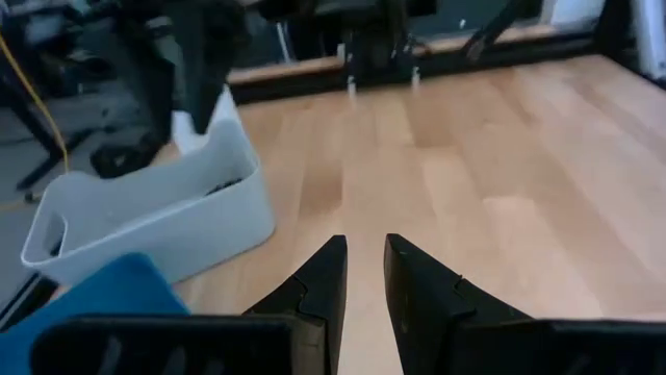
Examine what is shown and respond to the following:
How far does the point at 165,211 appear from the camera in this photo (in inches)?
15.69

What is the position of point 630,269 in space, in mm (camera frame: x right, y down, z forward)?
(226, 60, 256)

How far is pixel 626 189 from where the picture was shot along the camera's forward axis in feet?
1.04

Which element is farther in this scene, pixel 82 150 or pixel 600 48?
pixel 82 150

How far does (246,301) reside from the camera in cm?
28.8

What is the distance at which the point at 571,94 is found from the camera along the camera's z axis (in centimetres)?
46.1

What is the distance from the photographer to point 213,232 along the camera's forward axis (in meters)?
0.30

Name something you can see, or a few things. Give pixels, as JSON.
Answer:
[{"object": "white bin", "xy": [146, 214]}]

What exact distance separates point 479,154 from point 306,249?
0.23 metres

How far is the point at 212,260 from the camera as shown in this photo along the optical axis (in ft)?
1.04

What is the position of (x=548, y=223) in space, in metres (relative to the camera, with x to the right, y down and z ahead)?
(0.191, 0.029, 0.301)

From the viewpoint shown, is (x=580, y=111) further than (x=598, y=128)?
Yes

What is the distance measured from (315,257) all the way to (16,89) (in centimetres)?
300.2

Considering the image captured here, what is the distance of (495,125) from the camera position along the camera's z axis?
17.01 inches

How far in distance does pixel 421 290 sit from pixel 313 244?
26.3 cm

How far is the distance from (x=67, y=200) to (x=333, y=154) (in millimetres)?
292

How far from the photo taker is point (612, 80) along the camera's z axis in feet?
1.56

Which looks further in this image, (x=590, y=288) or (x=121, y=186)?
(x=121, y=186)
